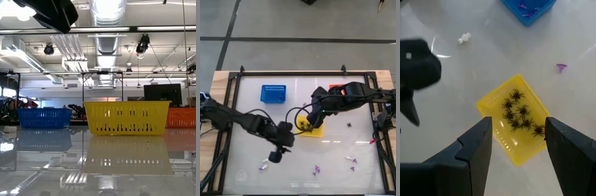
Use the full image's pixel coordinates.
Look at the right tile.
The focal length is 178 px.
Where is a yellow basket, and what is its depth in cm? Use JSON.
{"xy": [515, 116], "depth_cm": 40.7}
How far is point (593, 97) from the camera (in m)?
0.40
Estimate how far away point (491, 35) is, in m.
0.45
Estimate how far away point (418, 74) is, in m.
0.20
